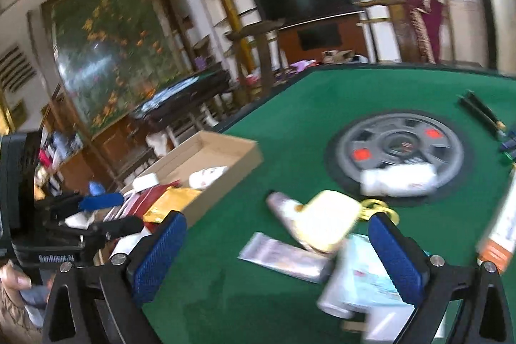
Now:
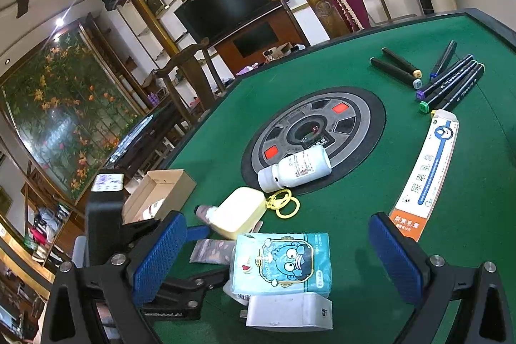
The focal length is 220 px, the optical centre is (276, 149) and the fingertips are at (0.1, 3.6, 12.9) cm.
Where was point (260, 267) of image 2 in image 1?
[374, 275]
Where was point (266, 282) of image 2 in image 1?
[381, 293]
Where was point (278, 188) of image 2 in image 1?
[376, 195]
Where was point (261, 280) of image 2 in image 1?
[379, 290]
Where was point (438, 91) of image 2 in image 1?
out of view
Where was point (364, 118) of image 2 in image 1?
[458, 151]
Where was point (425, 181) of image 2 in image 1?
[511, 222]
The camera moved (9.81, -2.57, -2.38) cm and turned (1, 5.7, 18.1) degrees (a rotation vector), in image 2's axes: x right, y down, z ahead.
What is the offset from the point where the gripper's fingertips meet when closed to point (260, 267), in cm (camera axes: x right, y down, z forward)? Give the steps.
In image 1: (374, 275)
Lens distortion: too large to triangulate
Estimated depth ≈ 15.3 cm
Right of the camera ≈ -1.2 cm
Down from the camera ≈ 9.2 cm
Offset = (right, down, depth) − fingertips = (-1.2, 9.2, 15.3) − (0.1, 3.6, 12.9) = (-1.3, 5.6, 2.4) cm
Between the fingers? no
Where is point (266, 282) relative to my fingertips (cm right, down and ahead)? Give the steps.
In image 1: (381, 293)
Lens distortion: too large to triangulate
Estimated depth ≈ 14.2 cm
Right of the camera ≈ -0.8 cm
Down from the camera ≈ 9.9 cm
Offset = (right, down, depth) − fingertips = (-0.8, 9.9, 14.2) − (0.1, 3.6, 12.9) = (-0.9, 6.3, 1.3) cm
Between the fingers? no
